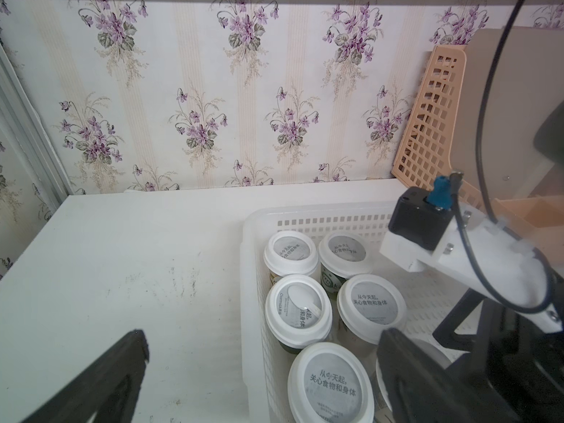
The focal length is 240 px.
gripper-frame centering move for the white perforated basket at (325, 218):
4 in to the right; 4 in down
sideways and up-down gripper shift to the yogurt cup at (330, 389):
2 in to the right; 5 in down
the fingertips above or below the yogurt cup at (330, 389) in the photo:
above
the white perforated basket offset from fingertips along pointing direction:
10 in
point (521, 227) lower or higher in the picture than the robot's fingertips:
higher
